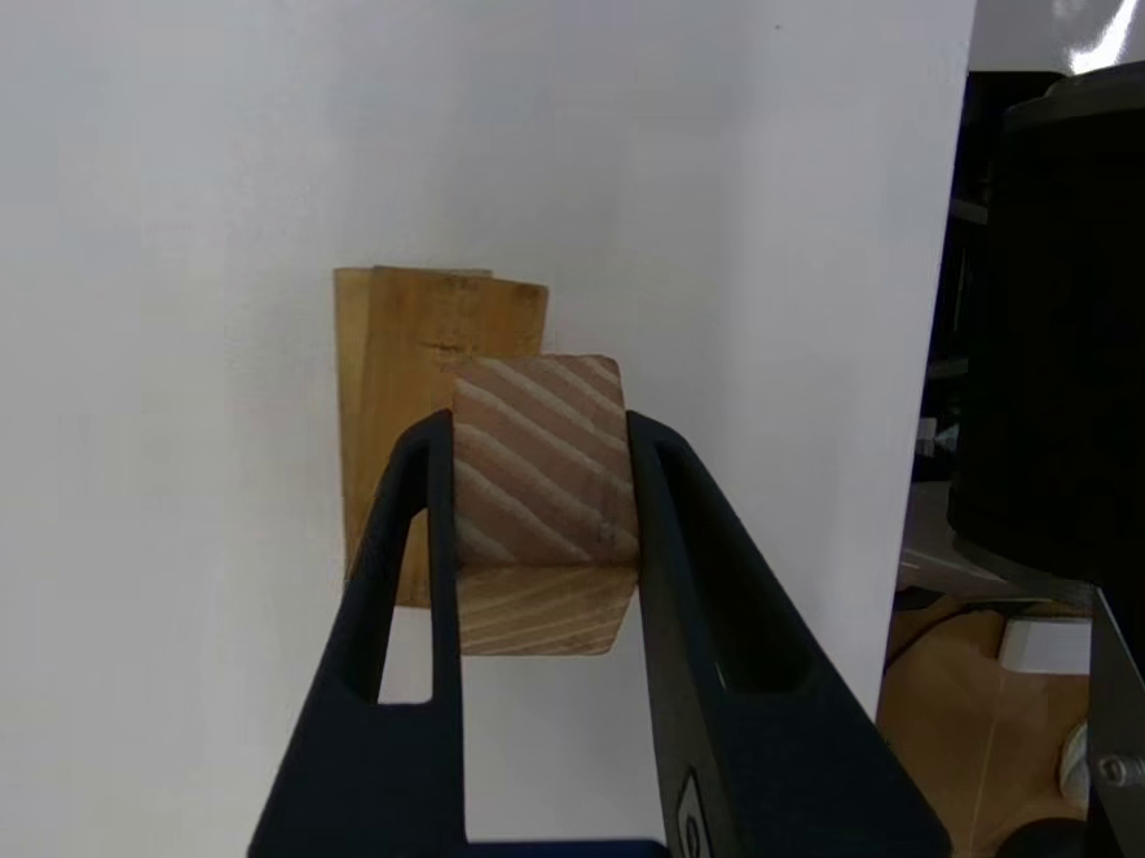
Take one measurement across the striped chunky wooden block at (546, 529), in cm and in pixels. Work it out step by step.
True size ≈ 4.5 cm
Endpoints: (539, 355), (552, 655)
Size in the image = √((552 − 539)² + (655 − 355)²) = 300 px
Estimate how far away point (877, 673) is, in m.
0.21
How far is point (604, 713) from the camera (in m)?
0.21
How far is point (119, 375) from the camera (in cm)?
17.4
